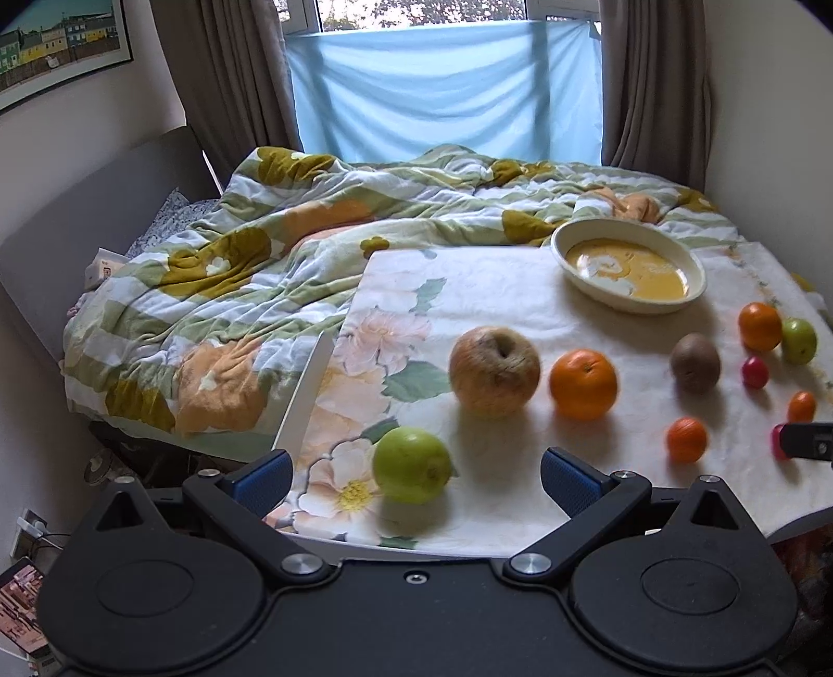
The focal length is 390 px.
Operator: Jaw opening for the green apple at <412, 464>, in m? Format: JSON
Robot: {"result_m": 0.053}
